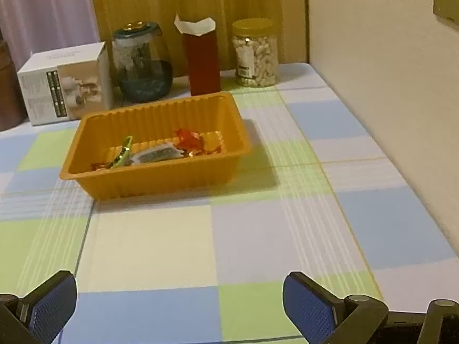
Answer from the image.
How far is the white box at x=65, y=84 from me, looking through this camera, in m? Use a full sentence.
The depth of the white box at x=65, y=84 is 0.794 m.
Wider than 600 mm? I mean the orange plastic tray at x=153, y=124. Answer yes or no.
No
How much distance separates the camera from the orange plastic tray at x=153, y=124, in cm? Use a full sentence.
The orange plastic tray at x=153, y=124 has a depth from the camera of 70.3 cm.
